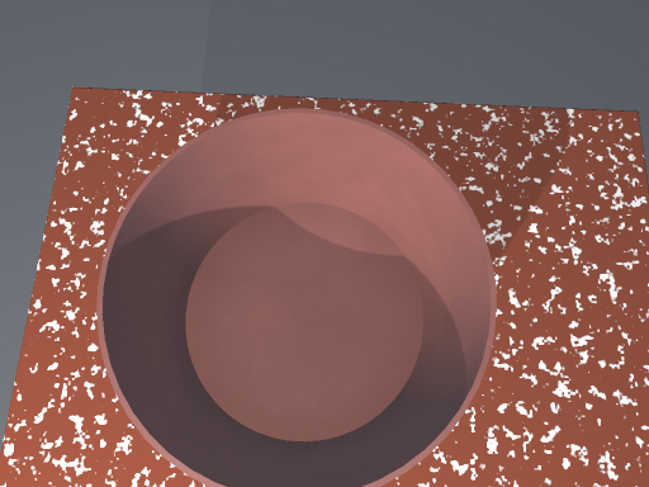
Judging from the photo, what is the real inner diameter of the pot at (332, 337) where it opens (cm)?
20.8
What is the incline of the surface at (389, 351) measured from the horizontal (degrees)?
0
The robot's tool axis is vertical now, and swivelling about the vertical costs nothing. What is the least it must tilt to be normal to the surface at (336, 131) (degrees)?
88
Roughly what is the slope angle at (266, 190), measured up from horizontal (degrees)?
83
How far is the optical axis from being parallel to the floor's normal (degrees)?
15
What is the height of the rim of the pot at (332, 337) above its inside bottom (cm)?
12.6
